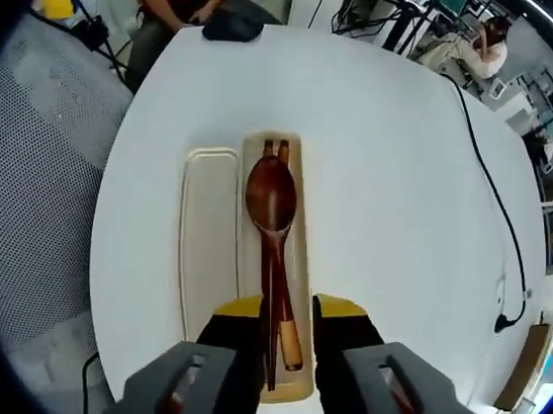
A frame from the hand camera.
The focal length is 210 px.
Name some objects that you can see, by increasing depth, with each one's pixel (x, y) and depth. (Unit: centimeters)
1. brown wooden spoon: [270, 192]; 15.7 cm
2. brown wooden chopstick: [266, 264]; 16.0 cm
3. beige case lid: [208, 266]; 16.1 cm

